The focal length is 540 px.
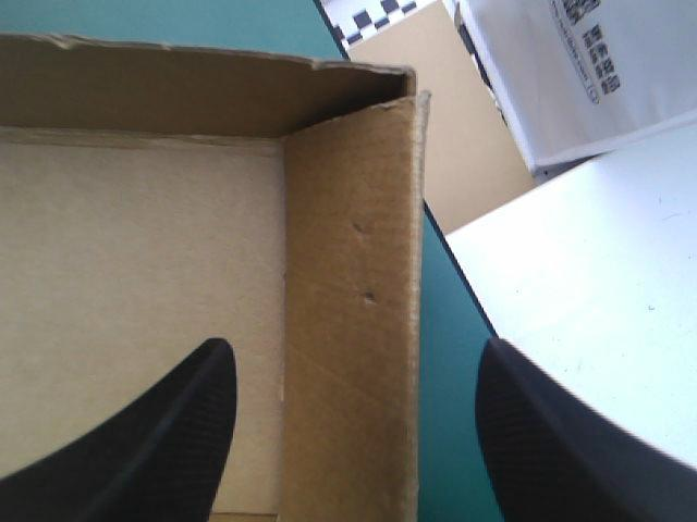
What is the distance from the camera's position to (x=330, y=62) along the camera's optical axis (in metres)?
0.15

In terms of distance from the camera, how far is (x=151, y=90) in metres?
0.19

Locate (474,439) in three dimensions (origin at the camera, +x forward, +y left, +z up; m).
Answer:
(0.258, -0.061, -0.098)

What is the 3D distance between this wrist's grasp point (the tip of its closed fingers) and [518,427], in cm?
4.0

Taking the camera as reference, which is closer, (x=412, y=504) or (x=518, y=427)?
(x=518, y=427)

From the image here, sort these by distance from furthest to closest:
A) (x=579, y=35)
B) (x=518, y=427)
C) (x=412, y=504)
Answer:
(x=579, y=35), (x=412, y=504), (x=518, y=427)

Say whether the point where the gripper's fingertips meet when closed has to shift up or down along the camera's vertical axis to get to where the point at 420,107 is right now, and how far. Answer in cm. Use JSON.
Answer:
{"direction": "up", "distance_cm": 6.7}

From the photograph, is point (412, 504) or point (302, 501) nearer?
point (412, 504)

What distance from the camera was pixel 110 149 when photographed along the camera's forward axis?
25.3 cm

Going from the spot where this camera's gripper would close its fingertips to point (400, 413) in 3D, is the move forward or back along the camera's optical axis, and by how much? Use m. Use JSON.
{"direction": "forward", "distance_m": 0.036}

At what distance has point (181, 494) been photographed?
0.292 ft

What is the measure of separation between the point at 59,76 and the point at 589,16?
0.27 m

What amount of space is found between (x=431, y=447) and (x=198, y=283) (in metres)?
0.14

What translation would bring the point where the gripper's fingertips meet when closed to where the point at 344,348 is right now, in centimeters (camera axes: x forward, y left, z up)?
(7.0, 0.2, -0.8)

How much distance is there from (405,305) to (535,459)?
6.9 centimetres

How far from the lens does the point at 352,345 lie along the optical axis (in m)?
0.19

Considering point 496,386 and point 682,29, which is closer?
point 496,386

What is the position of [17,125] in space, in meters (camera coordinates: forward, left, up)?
(0.250, 0.152, 0.051)

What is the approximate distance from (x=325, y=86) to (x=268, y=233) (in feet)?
0.34

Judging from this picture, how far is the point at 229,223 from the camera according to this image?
25.4 centimetres

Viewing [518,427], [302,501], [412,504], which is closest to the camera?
[518,427]

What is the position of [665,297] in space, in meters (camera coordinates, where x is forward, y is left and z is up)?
(0.348, -0.204, -0.040)

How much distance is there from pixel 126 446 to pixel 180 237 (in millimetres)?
185

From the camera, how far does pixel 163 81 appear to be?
6.88 inches

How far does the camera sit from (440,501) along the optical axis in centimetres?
25.8

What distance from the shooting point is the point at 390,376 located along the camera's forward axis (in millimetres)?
163

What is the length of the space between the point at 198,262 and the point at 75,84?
9.7 centimetres
